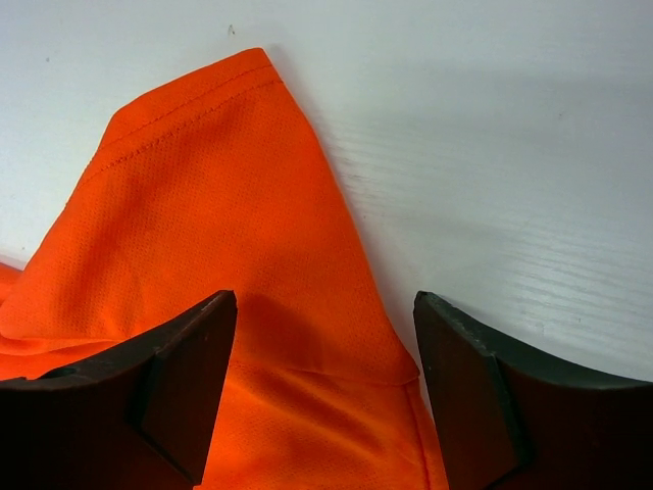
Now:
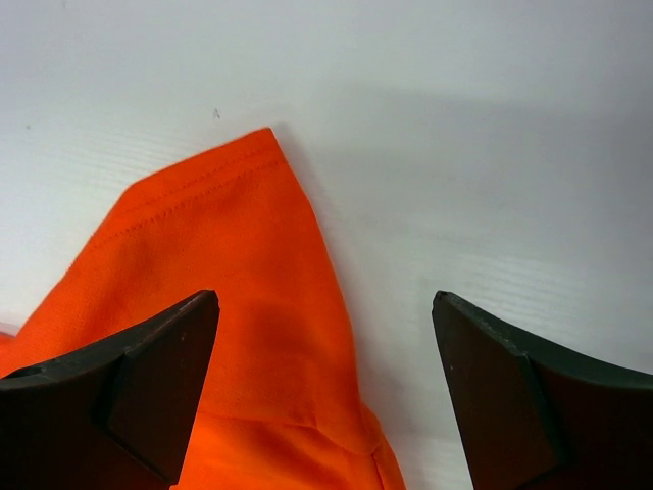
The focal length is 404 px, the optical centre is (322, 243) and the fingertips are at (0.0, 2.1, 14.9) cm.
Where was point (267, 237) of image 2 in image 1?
[265, 167]
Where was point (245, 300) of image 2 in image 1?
[245, 237]
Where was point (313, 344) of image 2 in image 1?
[324, 283]
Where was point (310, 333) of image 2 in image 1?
[320, 271]
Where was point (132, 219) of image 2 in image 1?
[116, 152]
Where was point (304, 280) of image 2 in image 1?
[310, 214]
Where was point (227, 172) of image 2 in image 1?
[217, 94]
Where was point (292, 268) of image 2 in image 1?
[295, 202]
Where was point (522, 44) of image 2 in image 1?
out of view
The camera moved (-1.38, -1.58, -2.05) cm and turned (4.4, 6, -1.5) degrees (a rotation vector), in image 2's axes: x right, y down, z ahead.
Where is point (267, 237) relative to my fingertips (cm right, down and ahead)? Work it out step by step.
Same point in image 1: (265, 167)
Lens distortion: small
Corrected for the turn = (265, 167) rotated by (-4.4, -6, 1.5) degrees = (224, 196)
Parallax in x = 224 − 267 = -43 px
Pixels from centre = 224 − 322 = -98 px
Depth = (focal length × move right − pixels from centre × move ahead) / parallax = (404 × (-1.38) − (-98) × (-2.05)) / (-43) = (-557.52 − 200.9) / (-43) = -758.42 / (-43) = 17.6 cm
Right of the camera = (x − centre x) × depth / focal length = (267 − 322) × 17.6 / 404 = -2.4 cm
Down from the camera = (y − centre y) × depth / focal length = (237 − 243) × 17.6 / 404 = -0.3 cm
From the fingertips = (right, down, depth) − fingertips = (-2.4, -0.3, 17.6) − (0.0, 2.1, 14.9) = (-2.4, -2.4, 2.7) cm
Is that point where the fingertips would close? no
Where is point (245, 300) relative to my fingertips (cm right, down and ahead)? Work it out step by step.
Same point in image 1: (245, 237)
Lens distortion: small
Corrected for the turn = (245, 237) rotated by (-4.4, -6, 1.5) degrees = (200, 266)
Parallax in x = 200 − 245 = -45 px
Pixels from centre = 200 − 322 = -122 px
Depth = (focal length × move right − pixels from centre × move ahead) / parallax = (404 × (-1.38) − (-122) × (-2.05)) / (-45) = (-557.52 − 250.1) / (-45) = -807.62 / (-45) = 17.9 cm
Right of the camera = (x − centre x) × depth / focal length = (245 − 322) × 17.9 / 404 = -3.4 cm
Down from the camera = (y − centre y) × depth / focal length = (300 − 243) × 17.9 / 404 = 2.5 cm
From the fingertips = (right, down, depth) − fingertips = (-3.4, 2.5, 17.9) − (0.0, 2.1, 14.9) = (-3.4, 0.4, 3.0) cm
Is that point where the fingertips would close? no
